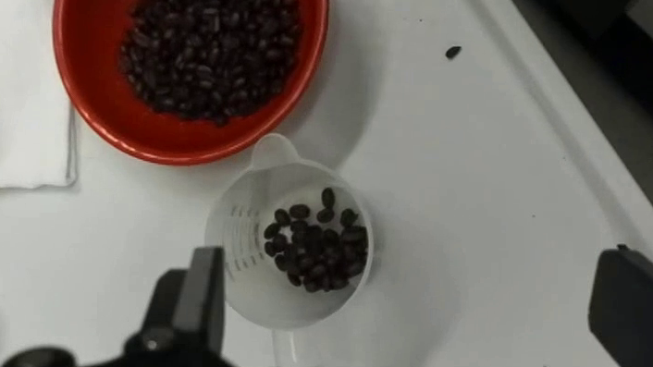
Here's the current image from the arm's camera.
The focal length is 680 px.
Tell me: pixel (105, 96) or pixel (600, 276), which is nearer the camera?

pixel (600, 276)

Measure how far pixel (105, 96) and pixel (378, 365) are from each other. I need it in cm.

22.9

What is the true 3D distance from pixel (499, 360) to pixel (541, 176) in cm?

10.6

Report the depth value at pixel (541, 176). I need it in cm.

38.4

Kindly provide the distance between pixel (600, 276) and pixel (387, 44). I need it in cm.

26.8

